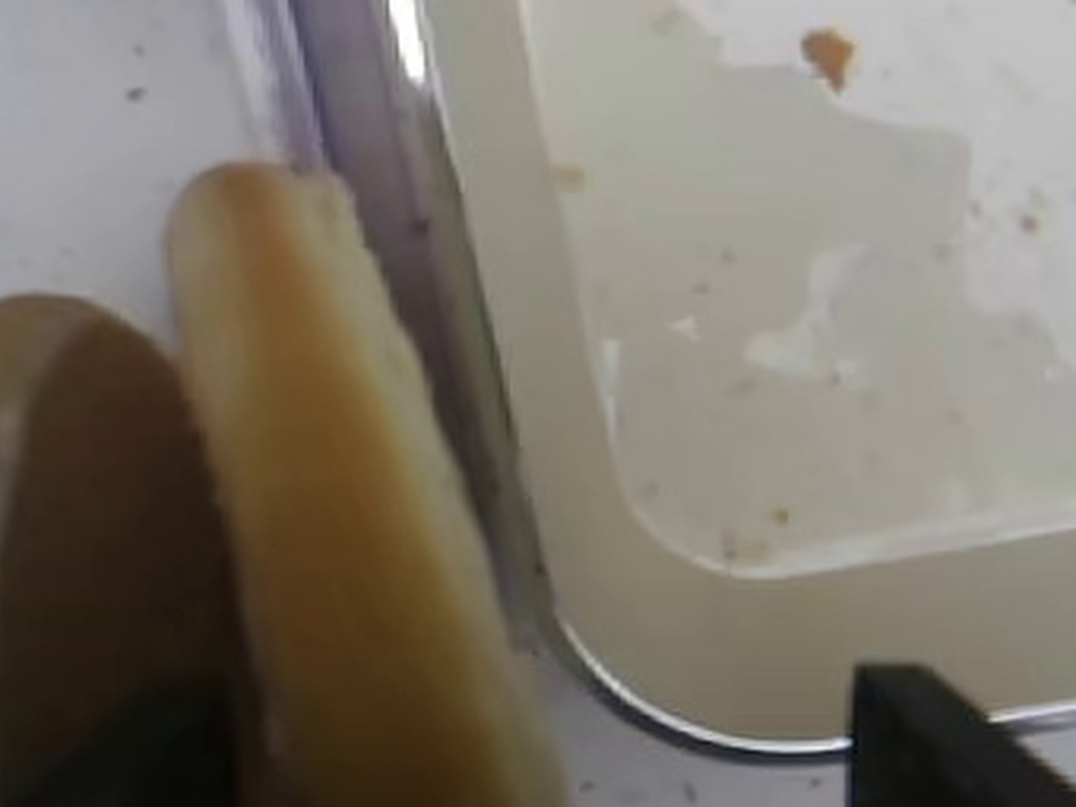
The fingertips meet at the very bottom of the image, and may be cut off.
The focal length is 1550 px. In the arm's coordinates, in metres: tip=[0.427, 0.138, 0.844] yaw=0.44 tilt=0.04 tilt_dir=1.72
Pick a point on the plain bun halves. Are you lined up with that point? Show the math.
Plain bun halves: pixel (375, 723)
Going straight down, the gripper lands at: (544, 781)
Offset right in the picture ≈ -0.010 m
Offset up in the picture ≈ 0.019 m
Picture right, in the arm's axes = (cos(yaw), sin(yaw)) = (cos(0.44), sin(0.44)) = (0.905, 0.426)
Picture up, in the arm's axes = (-sin(yaw), cos(yaw)) = (-0.426, 0.905)
Move = offset right * picture right + offset up * picture up = -0.010 * (0.905, 0.426) + 0.019 * (-0.426, 0.905) = (-0.017, 0.013) m
Goal = tip + move = (0.427, 0.138) + (-0.017, 0.013) = (0.410, 0.151) m
Distance to move = sqrt((-0.017)^2 + 0.013^2) = 0.021 m
Lined up (within 0.02 m)? 0.021 >= 0.02, so no
